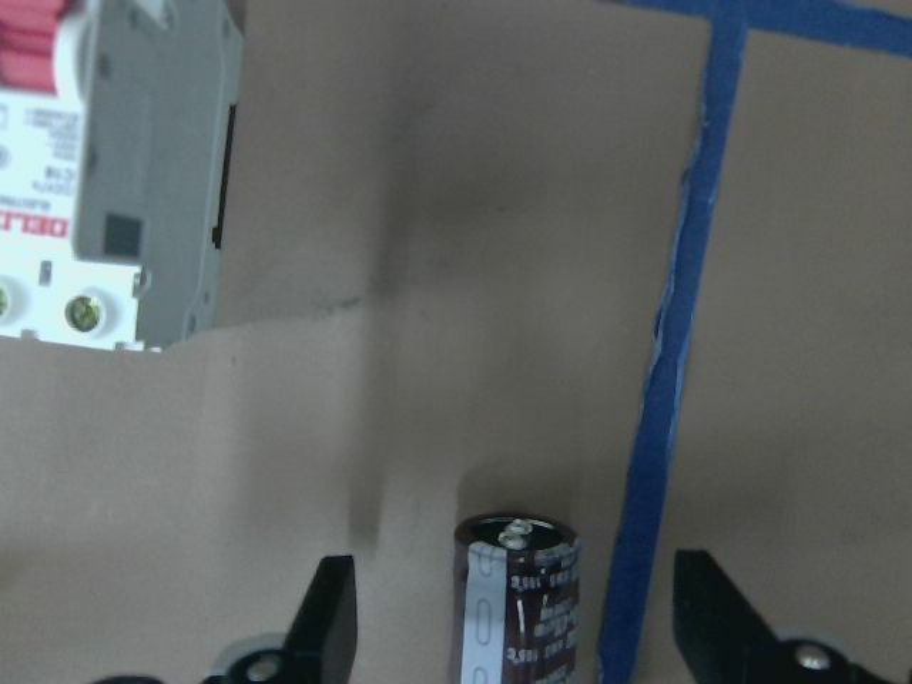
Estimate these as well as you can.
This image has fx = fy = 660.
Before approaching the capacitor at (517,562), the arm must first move 0.0 centimetres right and 1.1 centimetres up.
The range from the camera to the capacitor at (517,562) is 14.5 centimetres.
